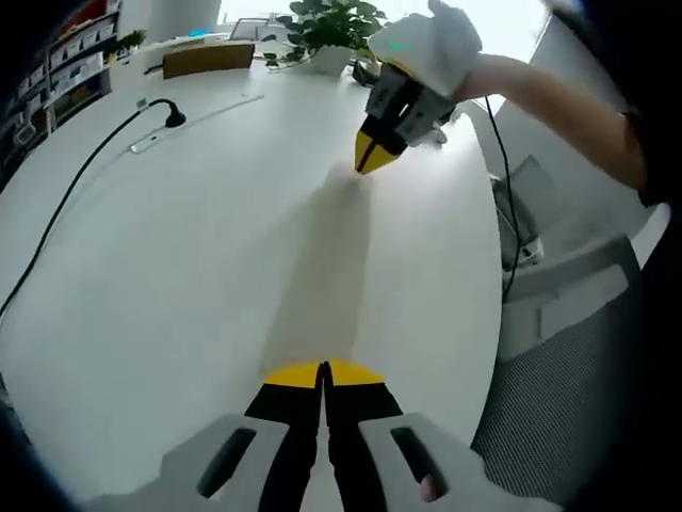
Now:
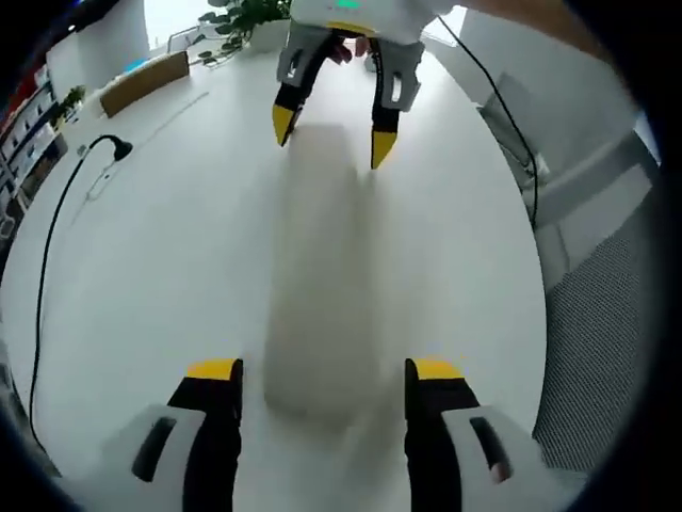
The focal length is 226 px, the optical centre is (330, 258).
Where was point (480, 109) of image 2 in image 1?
[494, 181]
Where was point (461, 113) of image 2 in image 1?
[473, 179]
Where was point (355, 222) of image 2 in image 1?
[362, 257]
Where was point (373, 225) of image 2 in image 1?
[375, 263]
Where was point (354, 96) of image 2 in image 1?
hidden
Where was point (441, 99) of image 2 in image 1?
[462, 162]
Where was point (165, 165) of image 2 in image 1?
[214, 152]
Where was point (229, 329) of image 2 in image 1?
[247, 310]
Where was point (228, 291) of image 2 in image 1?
[253, 281]
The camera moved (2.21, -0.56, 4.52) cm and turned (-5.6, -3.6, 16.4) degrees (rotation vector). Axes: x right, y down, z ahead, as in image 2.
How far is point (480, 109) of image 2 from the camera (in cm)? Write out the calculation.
Same point in image 1: (494, 181)
Lens distortion: too large to triangulate
Depth by eye ≈ 91.9 cm
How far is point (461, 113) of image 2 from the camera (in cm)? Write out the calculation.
Same point in image 1: (473, 179)
Lens distortion: too large to triangulate
Depth by eye ≈ 34.5 cm
